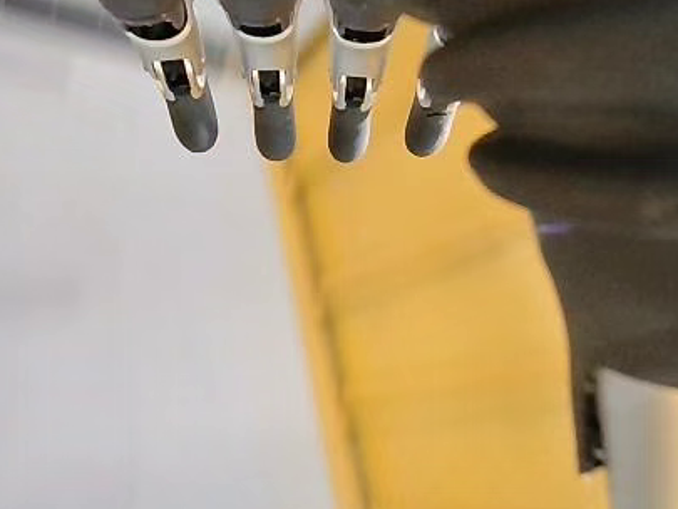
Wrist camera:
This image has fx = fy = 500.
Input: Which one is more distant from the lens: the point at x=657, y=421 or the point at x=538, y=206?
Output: The point at x=657, y=421
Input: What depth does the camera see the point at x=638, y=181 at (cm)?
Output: Approximately 5.7 centimetres
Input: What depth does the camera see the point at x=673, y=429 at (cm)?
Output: Approximately 11.5 centimetres
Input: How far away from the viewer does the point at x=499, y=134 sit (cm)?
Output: Approximately 7.0 centimetres
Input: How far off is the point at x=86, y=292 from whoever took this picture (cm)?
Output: Approximately 72.8 centimetres
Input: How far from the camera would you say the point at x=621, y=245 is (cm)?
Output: Approximately 6.8 centimetres
